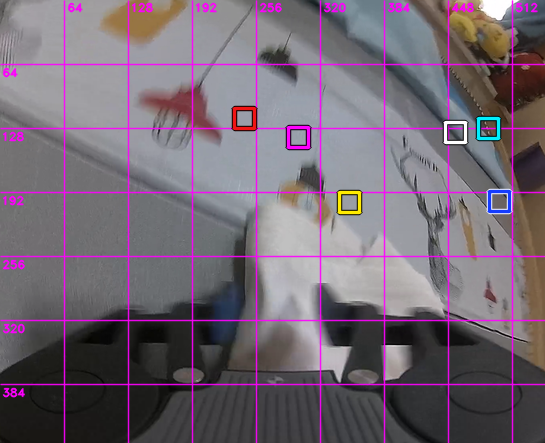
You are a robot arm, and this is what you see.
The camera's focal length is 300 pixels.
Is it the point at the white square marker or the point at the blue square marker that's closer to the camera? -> Looks like the point at the white square marker.
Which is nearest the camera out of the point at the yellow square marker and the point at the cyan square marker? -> It looks like the point at the yellow square marker is nearer.
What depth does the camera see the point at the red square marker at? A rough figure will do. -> Somewhere near 0.26 meters.
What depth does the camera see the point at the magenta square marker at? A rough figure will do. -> 0.29 meters from the camera.
